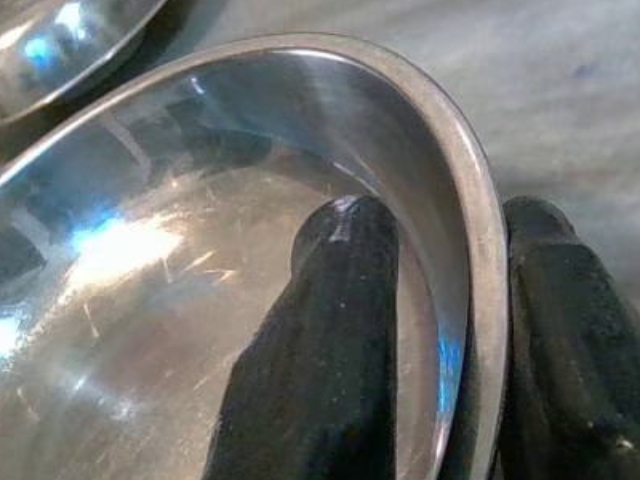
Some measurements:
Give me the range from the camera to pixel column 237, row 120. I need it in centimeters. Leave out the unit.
16.5
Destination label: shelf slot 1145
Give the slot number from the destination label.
Slot 1145
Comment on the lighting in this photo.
Bright light creates strong glare and reflections on the shiny metal.
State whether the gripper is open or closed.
The gripper is partly open, with its fingers on either side of the metal rim.
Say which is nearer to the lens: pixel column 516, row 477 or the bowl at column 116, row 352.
pixel column 516, row 477
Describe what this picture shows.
Two black gripper fingers straddle the rim of a shiny metal bowl on a grey streaked surface, with part of another shiny metal object at the top left.
